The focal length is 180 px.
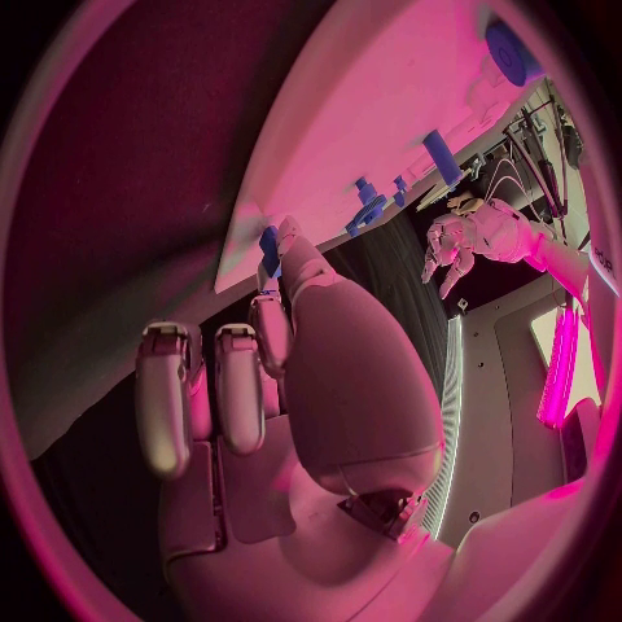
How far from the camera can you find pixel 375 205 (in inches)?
8.97

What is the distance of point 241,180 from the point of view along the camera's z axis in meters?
0.076

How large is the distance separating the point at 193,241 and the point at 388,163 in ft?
0.506

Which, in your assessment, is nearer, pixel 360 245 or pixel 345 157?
pixel 345 157

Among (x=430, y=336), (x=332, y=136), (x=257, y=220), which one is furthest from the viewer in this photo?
(x=430, y=336)

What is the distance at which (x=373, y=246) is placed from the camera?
112.2 cm

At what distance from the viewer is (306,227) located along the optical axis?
16.5cm

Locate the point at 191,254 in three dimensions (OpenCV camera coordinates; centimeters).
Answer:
(-7.3, -2.9, 9.6)

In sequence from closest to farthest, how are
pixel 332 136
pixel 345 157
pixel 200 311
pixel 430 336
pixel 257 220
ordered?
pixel 332 136 < pixel 345 157 < pixel 257 220 < pixel 200 311 < pixel 430 336

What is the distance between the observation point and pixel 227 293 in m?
0.216

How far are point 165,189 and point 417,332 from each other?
5.195 feet

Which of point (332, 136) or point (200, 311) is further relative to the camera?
point (200, 311)

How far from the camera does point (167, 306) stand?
4.86 inches

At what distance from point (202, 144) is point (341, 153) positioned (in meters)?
0.062

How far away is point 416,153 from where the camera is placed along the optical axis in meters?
0.124

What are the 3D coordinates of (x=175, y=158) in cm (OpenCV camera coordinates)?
(-4.5, -4.3, 4.2)

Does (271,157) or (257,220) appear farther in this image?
(257,220)

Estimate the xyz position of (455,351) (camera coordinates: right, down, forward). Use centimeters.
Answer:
(208.1, 45.4, 186.3)

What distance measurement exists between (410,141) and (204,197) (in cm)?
14.1

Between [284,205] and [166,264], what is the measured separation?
76mm

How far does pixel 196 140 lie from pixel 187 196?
23 mm

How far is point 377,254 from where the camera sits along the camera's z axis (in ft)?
3.689

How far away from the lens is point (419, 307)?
4.788ft
